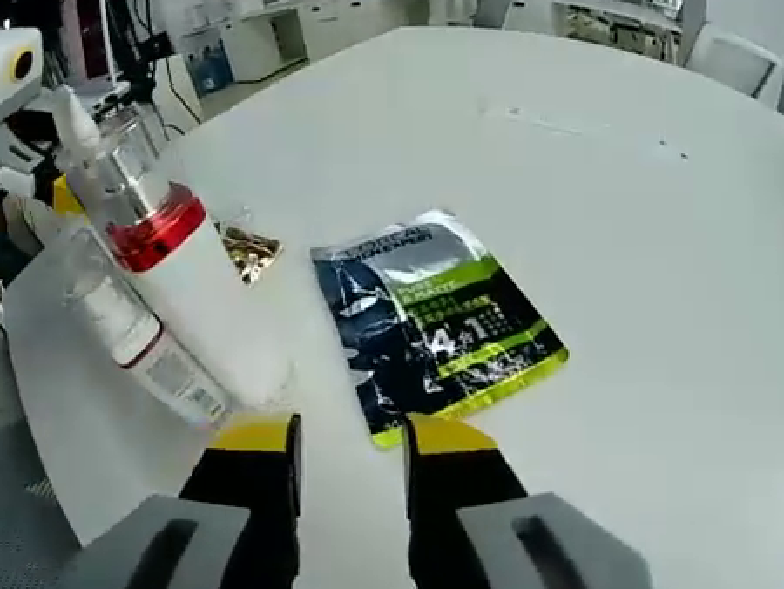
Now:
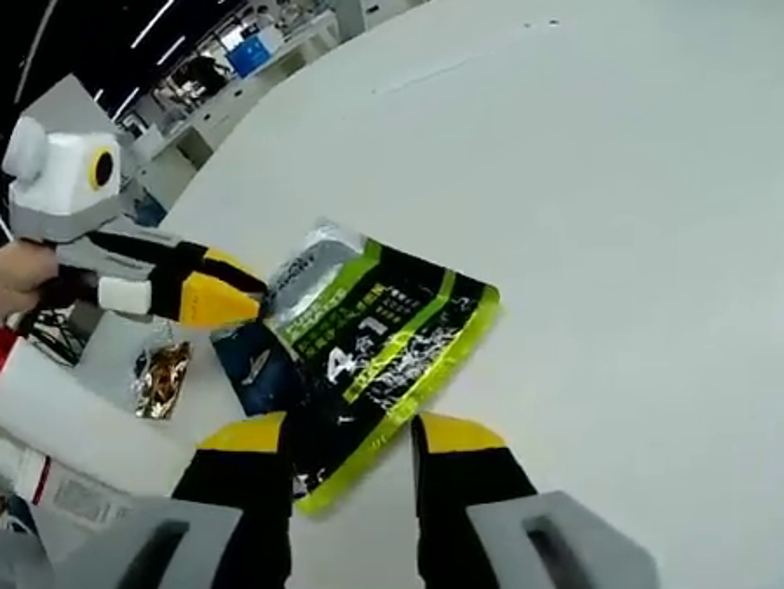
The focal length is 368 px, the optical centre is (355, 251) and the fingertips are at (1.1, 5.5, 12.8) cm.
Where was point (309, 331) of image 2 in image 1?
[420, 303]
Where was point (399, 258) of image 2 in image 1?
[508, 285]
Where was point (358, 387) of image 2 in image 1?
[451, 368]
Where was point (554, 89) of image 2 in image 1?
[661, 224]
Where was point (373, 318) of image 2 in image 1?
[476, 321]
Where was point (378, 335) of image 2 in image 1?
[479, 337]
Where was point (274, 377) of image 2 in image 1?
[375, 324]
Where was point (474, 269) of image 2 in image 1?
[558, 327]
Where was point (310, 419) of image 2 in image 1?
[409, 374]
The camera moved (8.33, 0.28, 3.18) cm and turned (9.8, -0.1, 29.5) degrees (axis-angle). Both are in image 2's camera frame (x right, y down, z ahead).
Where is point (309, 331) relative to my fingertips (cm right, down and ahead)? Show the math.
Same point in image 1: (420, 303)
Lens distortion: small
Corrected for the turn = (420, 303) rotated by (-9.8, 0.1, -29.5) degrees = (457, 326)
Shift in x = 457 − 309 = 148 px
Pixels from centre = 457 − 355 = 102 px
Depth = (focal length × move right − pixels from centre × move ahead) ÷ shift = (368 × 8.33 − 102 × 3.18) ÷ 148 = (3065.44 − 324.36) ÷ 148 = 2741.08 ÷ 148 = 18.5 cm
Right of the camera = (x − centre x) × depth ÷ focal length = (309 − 355) × 18.5 ÷ 368 = -2.3 cm
Down from the camera = (y − centre y) × depth ÷ focal length = (331 − 251) × 18.5 ÷ 368 = 4.0 cm
From the fingertips = (right, down, depth) − fingertips = (-2.3, 4.0, 18.5) − (1.1, 5.5, 12.8) = (-3.4, -1.5, 5.7) cm
Between the fingers? no
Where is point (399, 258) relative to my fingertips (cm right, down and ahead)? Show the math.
Same point in image 1: (508, 285)
Lens distortion: too large to triangulate
Depth ≈ 18.3 cm
Right of the camera = (x − centre x) × depth ÷ focal length = (399 − 355) × 18.3 ÷ 368 = 2.2 cm
Down from the camera = (y − centre y) × depth ÷ focal length = (258 − 251) × 18.3 ÷ 368 = 0.3 cm
From the fingertips = (right, down, depth) − fingertips = (2.2, 0.3, 18.3) − (1.1, 5.5, 12.8) = (1.1, -5.2, 5.5) cm
Between the fingers? no
